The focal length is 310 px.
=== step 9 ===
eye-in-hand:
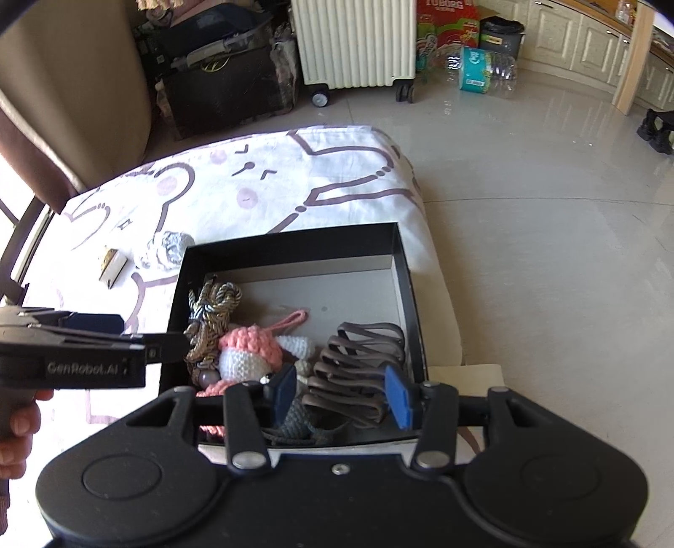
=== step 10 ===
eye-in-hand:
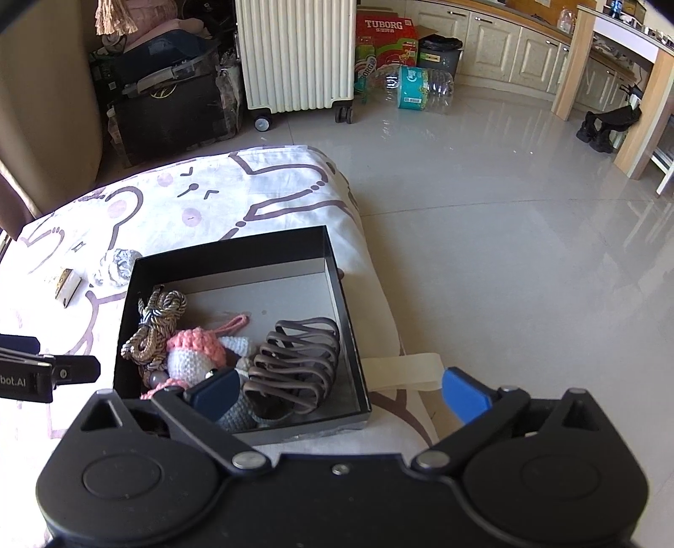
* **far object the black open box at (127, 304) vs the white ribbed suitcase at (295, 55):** The white ribbed suitcase.
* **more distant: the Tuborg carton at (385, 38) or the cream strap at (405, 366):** The Tuborg carton.
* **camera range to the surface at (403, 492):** 48 mm.
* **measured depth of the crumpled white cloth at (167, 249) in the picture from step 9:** 313 mm.
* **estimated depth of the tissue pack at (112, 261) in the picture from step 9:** 336 mm.
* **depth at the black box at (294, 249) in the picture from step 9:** 284 mm.
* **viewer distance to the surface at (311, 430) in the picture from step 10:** 207 mm.
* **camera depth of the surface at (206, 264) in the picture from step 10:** 292 mm.
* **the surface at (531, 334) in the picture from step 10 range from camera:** 497 mm.
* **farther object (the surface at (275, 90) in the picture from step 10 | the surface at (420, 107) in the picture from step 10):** The surface at (420, 107) in the picture from step 10.
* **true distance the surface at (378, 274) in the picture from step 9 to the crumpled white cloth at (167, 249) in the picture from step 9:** 237 mm.
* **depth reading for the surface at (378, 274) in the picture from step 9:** 314 mm.
